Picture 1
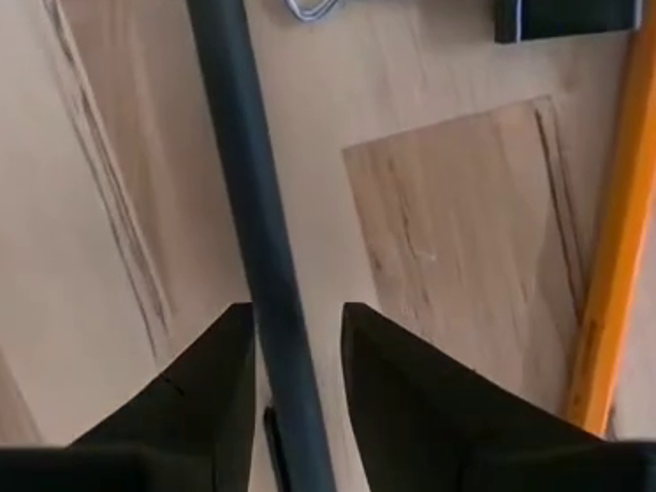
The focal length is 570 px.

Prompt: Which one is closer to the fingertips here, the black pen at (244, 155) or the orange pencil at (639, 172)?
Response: The black pen is closer.

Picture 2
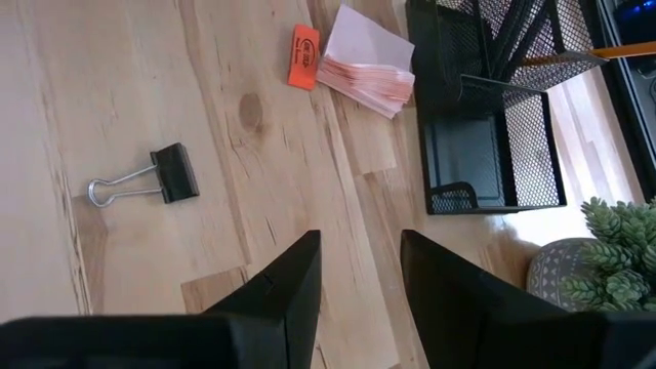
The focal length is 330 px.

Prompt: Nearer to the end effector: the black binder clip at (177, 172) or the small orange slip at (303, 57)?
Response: The black binder clip.

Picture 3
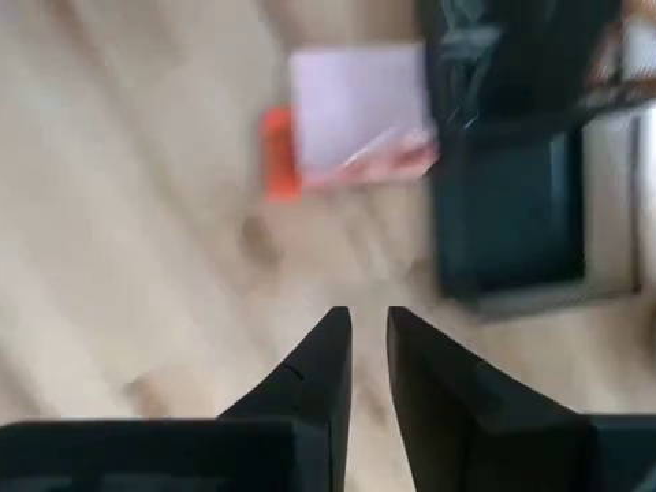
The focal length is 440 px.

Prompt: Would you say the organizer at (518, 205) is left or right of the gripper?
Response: For the organizer at (518, 205), it's right.

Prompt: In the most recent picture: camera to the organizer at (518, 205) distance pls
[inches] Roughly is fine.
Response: Its depth is about 11 in.

